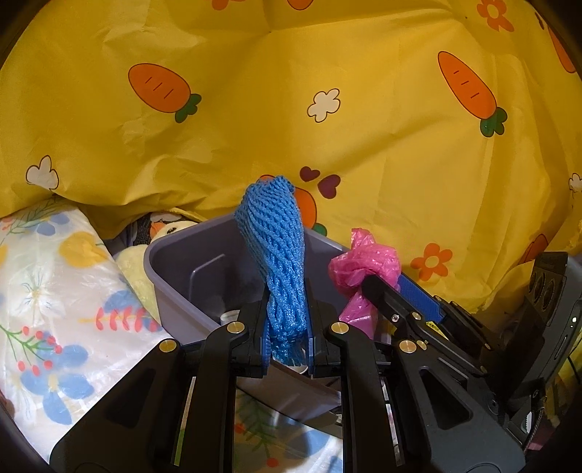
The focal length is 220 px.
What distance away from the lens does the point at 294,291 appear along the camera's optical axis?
0.092 metres

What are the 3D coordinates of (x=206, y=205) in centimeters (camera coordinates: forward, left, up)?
(50.5, 19.6, 6.3)

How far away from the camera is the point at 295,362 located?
98 mm

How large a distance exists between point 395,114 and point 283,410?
42.6cm

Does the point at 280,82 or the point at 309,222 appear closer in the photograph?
the point at 280,82

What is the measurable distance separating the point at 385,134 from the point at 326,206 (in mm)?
181

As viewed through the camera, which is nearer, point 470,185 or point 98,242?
point 98,242

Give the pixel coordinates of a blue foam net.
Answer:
(276, 254)

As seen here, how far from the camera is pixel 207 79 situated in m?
0.334

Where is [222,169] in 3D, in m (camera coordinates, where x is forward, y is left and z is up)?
(0.472, 0.148, 0.143)

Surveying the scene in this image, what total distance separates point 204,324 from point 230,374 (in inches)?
3.56

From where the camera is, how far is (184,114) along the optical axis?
35.7cm

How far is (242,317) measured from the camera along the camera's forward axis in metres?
0.085

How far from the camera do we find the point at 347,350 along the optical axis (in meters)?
0.065

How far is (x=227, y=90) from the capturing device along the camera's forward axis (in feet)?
1.233

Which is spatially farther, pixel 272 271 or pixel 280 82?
pixel 280 82

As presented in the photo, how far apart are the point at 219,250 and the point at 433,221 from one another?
361 millimetres

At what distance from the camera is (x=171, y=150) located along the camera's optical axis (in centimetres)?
38.9
